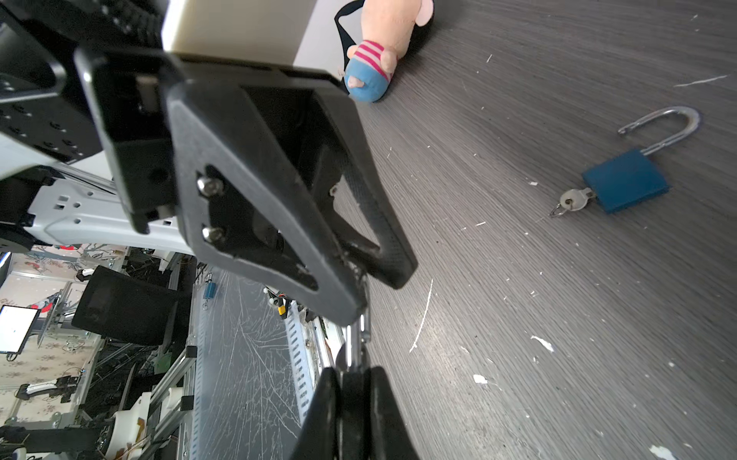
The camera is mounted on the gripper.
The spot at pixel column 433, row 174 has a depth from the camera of 332mm.
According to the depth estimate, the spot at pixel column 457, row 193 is 299mm from the camera.
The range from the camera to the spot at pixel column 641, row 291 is 179mm.
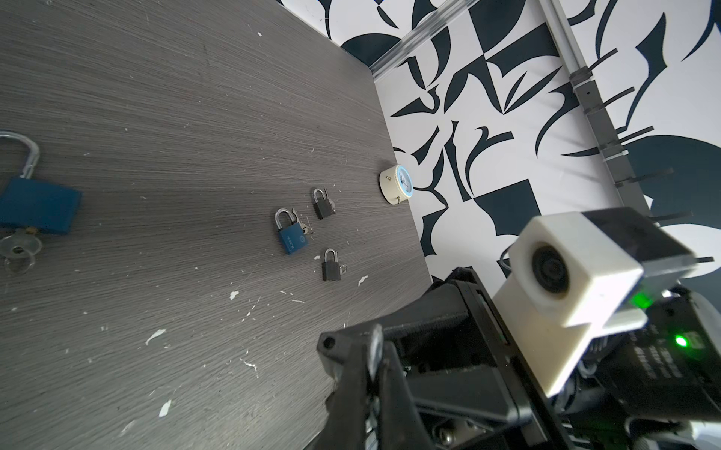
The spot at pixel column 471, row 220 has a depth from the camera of 691mm.
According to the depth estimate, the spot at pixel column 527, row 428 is 118mm from the camera.
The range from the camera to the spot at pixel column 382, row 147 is 702mm.
